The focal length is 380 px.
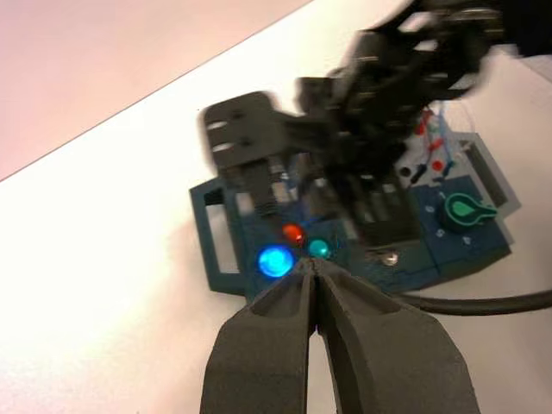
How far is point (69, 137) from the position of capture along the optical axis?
55.0 centimetres

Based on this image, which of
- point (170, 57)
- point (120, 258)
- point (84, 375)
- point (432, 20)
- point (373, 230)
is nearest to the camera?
point (432, 20)

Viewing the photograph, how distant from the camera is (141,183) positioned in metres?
0.525

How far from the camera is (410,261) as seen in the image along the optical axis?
41.0cm

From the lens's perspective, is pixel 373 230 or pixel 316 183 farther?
pixel 316 183

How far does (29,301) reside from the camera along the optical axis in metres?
0.445

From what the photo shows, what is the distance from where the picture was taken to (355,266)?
0.402m

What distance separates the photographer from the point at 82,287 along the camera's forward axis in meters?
0.456

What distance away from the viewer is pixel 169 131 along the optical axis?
1.859 ft

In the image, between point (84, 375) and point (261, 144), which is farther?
point (84, 375)

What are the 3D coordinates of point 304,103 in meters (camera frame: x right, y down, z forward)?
(0.021, -0.078, 0.283)

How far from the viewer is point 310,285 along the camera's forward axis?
0.357ft

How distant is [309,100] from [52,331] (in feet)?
1.277

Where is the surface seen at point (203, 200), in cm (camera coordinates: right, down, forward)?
(-8.2, -0.7, 42.5)

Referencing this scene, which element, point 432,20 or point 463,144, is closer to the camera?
point 432,20

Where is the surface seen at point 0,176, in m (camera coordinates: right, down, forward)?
(-0.372, -0.041, 0.514)

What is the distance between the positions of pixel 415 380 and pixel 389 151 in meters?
0.206

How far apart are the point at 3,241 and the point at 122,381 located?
0.771 ft

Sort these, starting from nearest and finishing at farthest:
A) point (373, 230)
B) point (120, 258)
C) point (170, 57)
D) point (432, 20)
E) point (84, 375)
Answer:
point (432, 20) → point (373, 230) → point (84, 375) → point (120, 258) → point (170, 57)

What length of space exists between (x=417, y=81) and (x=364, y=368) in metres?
0.164

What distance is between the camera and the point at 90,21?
658mm

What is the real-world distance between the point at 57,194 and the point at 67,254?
0.297ft

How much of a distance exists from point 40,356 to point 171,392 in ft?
0.498
